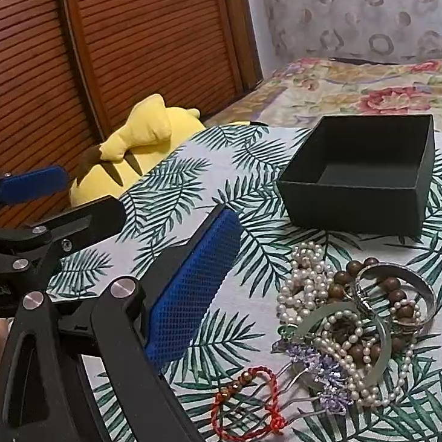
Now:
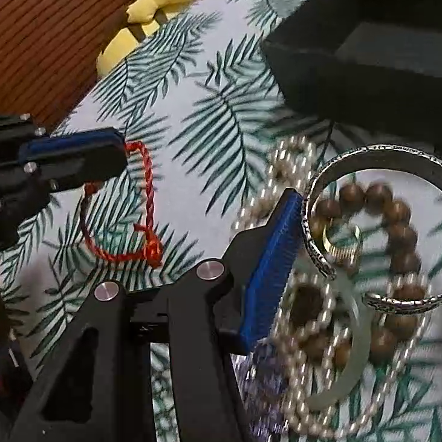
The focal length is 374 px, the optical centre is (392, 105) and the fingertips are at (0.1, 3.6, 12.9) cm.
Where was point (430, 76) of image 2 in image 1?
[393, 192]
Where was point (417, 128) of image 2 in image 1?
[384, 228]
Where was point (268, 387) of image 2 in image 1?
[333, 379]
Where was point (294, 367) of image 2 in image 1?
[347, 365]
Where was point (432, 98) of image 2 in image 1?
[392, 208]
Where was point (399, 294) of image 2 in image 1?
[399, 316]
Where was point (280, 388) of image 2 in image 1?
[341, 378]
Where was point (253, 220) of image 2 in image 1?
[290, 296]
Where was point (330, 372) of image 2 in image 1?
[369, 364]
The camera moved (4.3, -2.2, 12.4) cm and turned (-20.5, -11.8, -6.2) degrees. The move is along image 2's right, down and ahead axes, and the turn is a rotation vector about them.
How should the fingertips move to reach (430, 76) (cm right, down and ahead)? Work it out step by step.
In image 1: (393, 192)
Lens distortion: small
Corrected for the turn = (393, 192) rotated by (20.5, 11.8, 6.2) degrees = (469, 60)
Shift in x = 469 - 430 = 39 px
Pixels from centre = 469 - 392 = 77 px
Depth = (focal length · move right - pixels from centre · move ahead) / shift = (374 · 4.3 - 77 · 12.4) / 39 = (1608.2 - 954.8) / 39 = 653.4 / 39 = 16.8 cm
Right of the camera = (x - centre x) · depth / focal length = (430 - 392) · 16.8 / 374 = 1.7 cm
Down from the camera = (y - centre y) · depth / focal length = (76 - 105) · 16.8 / 374 = -1.3 cm
From the fingertips = (right, down, depth) - fingertips = (1.7, -1.3, 16.8) - (0.1, 3.6, 12.9) = (1.6, -4.9, 3.9) cm
Would the fingertips close on that exact spot? no
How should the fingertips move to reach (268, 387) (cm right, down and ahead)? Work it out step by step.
In image 1: (333, 379)
Lens distortion: large, but it has little effect on this depth
Corrected for the turn = (333, 379) rotated by (20.5, 11.8, 6.2) degrees = (397, 205)
Shift in y = 205 - 387 = -182 px
Pixels from centre = 205 - 105 = 100 px
Depth = (focal length · move down - pixels from centre · move ahead) / shift = (374 · (-2.2) - 100 · 12.4) / (-182) = (-822.8 - 1240) / (-182) = -2062.8 / (-182) = 11.3 cm
Right of the camera ≈ -5.0 cm
Down from the camera ≈ 11.5 cm
From the fingertips = (right, down, depth) - fingertips = (-5.0, 11.5, 11.3) - (0.1, 3.6, 12.9) = (-5.1, 7.9, -1.6) cm
Would the fingertips close on that exact spot? no
